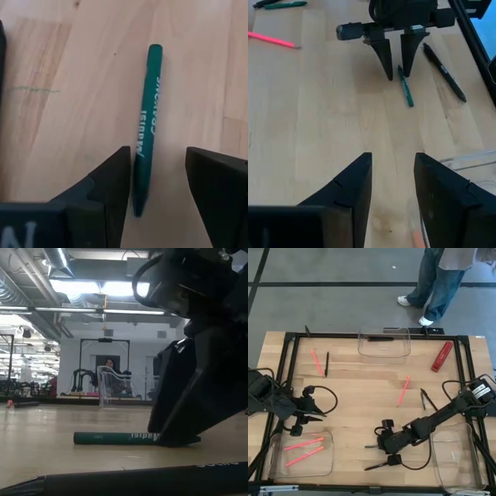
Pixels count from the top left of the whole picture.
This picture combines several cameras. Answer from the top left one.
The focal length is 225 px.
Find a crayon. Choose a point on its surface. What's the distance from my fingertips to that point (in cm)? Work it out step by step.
Where the fingertips would meet: at (159, 162), depth ≈ 10.9 cm
Crayon: at (146, 120), depth ≈ 11.2 cm
Forward = object depth - fingertip depth = 11.2 - 10.9 = 0.3 cm
Right of the fingertips ≈ -0.6 cm
Down from the fingertips ≈ -2.0 cm
Distance = √(forward² + right² + down²) = √(0.3² + (-0.6)² + (-2.0)²) = 2.1 cm
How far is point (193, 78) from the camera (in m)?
0.127
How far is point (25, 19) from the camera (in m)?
0.139
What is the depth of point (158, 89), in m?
0.119
